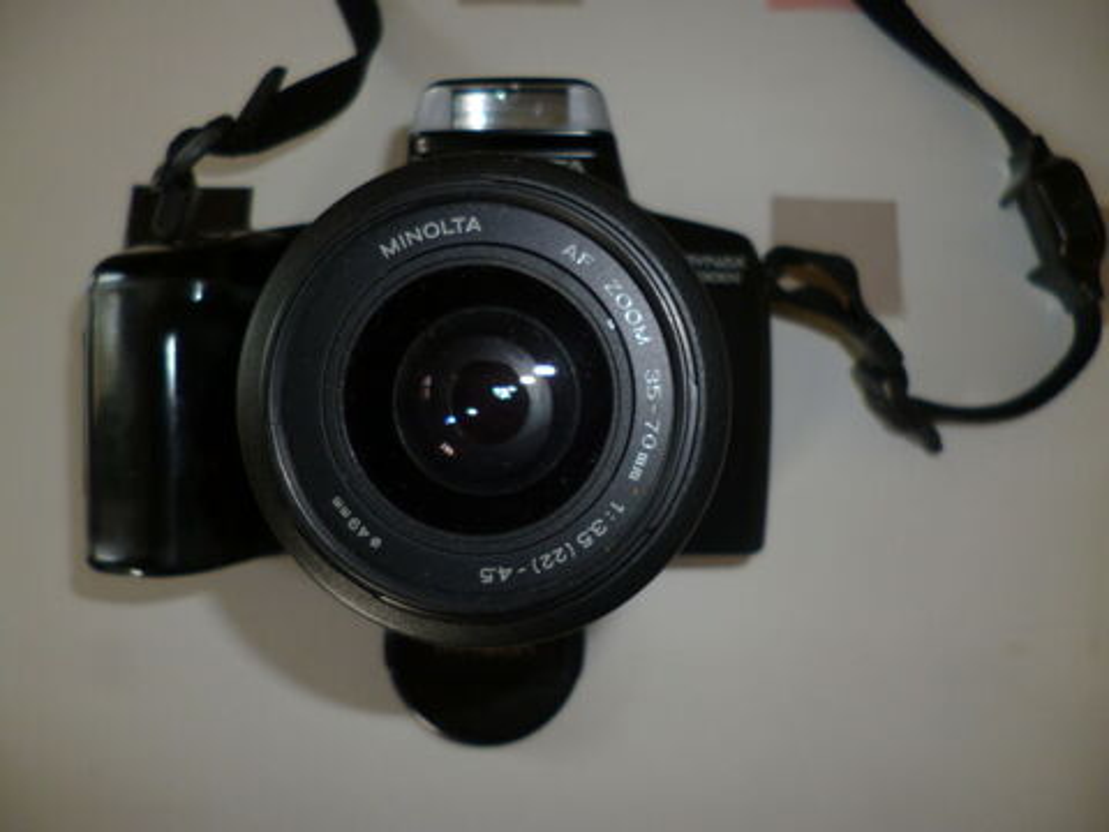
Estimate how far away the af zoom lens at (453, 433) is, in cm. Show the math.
Edge pixels: (237, 403), (730, 403)
Real size ~ 7.5 cm
Apparent size = 730 - 237 = 493 px
Focal length ~ 770 px
Depth = focal length * real size / apparent size = 770 * 7.5 / 493 = 11.7 cm
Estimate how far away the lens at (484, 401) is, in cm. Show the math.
Edge pixels: (237, 401), (732, 401)
Real size ~ 7.5 cm
Apparent size = 732 - 237 = 495 px
Depth = focal length * real size / apparent size = 770 * 7.5 / 495 = 11.7 cm
